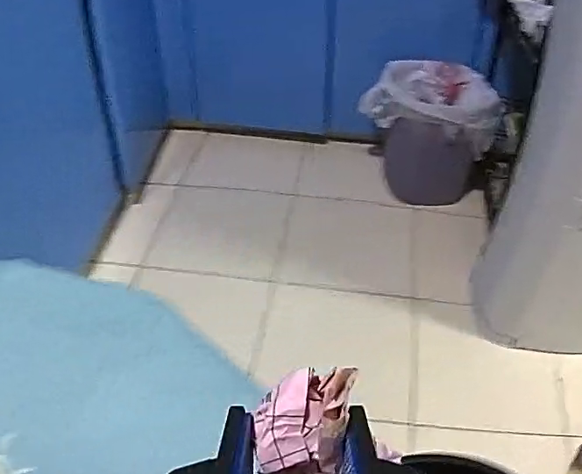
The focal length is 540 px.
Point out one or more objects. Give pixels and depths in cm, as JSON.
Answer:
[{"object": "lined grey waste bin", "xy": [430, 130], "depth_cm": 118.1}, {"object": "light blue table", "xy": [84, 349], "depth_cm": 28.3}, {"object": "crumpled pink checked wrapper", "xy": [299, 437], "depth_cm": 10.5}]

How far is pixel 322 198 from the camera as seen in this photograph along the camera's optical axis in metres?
1.359

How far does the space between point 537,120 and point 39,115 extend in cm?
85.6

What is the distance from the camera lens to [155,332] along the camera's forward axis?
0.957 ft

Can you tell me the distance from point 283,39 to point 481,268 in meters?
0.760

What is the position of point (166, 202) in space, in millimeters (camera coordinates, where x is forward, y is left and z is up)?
(1348, 314, 92)

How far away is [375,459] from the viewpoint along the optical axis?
91mm

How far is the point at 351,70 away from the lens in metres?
1.375

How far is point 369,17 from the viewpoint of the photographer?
1.264 meters

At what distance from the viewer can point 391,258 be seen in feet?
3.949

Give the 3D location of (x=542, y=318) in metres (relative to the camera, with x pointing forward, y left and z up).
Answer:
(0.949, -0.486, -0.147)

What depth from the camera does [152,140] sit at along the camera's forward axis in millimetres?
1430

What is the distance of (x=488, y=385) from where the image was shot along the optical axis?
0.948 m

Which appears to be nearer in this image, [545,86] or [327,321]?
[545,86]

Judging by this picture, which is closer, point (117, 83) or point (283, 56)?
point (117, 83)

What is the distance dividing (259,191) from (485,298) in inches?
24.77

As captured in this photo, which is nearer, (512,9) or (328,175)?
(512,9)

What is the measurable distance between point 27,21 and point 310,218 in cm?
78.2
